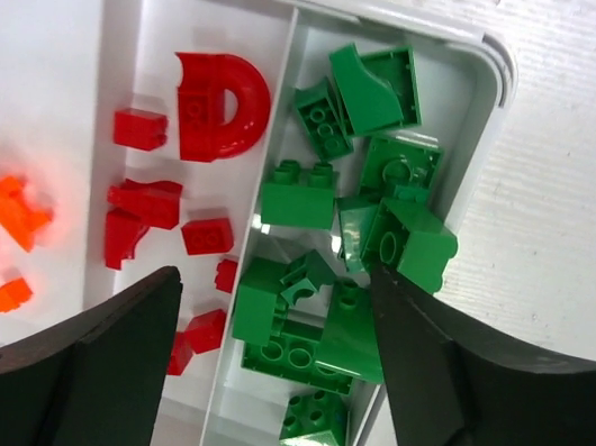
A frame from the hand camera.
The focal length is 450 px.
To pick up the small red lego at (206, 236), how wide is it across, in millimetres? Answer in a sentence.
The breadth of the small red lego at (206, 236) is about 17 millimetres.
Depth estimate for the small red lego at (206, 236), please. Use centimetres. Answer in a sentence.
Measured from the camera, the small red lego at (206, 236) is 22.9 centimetres away.
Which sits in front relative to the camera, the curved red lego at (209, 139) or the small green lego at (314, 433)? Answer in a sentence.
From the camera's viewpoint, the closer of the curved red lego at (209, 139) and the small green lego at (314, 433) is the curved red lego.
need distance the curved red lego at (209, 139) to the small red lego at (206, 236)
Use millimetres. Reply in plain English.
Straight-line distance, the curved red lego at (209, 139) to the small red lego at (206, 236): 53 millimetres.
